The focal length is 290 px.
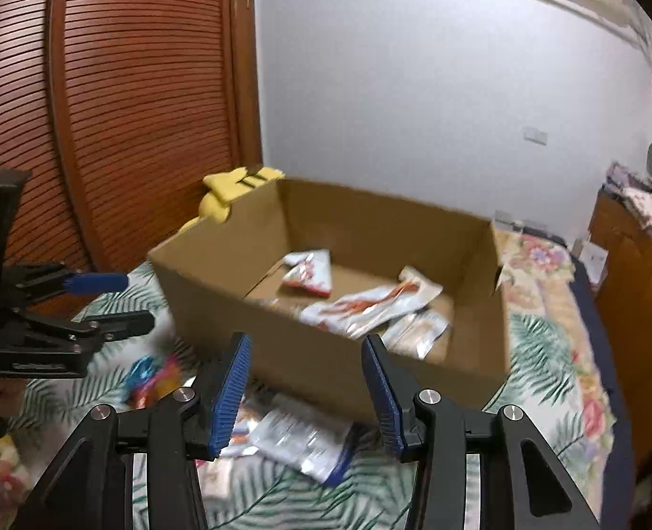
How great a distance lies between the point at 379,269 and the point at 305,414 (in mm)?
242

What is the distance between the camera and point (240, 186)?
103.4 cm

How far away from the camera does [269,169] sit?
1.160 metres

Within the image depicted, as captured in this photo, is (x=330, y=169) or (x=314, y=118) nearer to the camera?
(x=314, y=118)

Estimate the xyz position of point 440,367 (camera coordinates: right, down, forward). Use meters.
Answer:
(0.068, 0.060, 0.154)

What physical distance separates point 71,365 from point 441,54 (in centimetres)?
202.5

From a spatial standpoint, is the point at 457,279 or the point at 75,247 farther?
the point at 75,247

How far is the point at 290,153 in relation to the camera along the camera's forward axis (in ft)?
7.032

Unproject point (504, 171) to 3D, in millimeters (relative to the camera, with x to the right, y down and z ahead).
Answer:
(1189, -607, 1597)

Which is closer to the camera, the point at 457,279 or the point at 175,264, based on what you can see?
the point at 175,264

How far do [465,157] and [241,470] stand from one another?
1977mm

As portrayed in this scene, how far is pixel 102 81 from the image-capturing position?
494 millimetres

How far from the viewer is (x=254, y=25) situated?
1558 millimetres

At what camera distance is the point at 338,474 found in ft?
0.627

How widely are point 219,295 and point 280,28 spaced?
2.212m

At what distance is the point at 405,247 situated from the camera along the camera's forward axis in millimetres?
383

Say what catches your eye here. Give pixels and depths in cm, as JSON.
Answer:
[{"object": "brown cardboard box", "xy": [313, 353], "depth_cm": 19.6}, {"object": "silver-and-red snack pouches", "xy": [308, 275], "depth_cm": 40.7}]

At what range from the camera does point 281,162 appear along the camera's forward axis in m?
2.218
